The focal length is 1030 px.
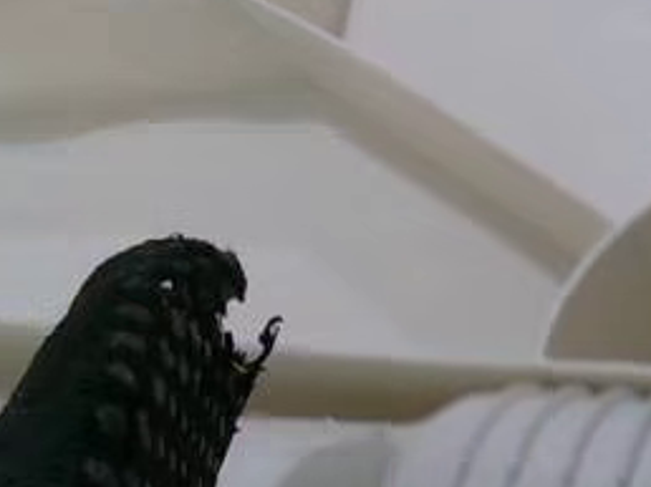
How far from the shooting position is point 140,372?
76 mm

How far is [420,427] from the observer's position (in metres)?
0.104

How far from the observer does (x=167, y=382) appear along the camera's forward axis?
8.0cm

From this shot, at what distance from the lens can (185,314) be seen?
0.288ft

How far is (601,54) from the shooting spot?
5.91 inches

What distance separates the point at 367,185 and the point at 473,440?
0.075m

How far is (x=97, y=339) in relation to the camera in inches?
3.05

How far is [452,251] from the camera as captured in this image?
149 mm

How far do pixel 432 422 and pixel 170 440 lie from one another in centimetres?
3.3

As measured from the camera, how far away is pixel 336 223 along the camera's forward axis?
0.539 ft

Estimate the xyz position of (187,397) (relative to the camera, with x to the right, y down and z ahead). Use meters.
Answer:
(-0.011, 0.013, 0.084)

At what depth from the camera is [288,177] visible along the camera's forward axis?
0.579ft

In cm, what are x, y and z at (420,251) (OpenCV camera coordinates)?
(1.4, 0.1, 15.3)

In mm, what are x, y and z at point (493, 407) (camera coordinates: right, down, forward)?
(16, 16, 100)
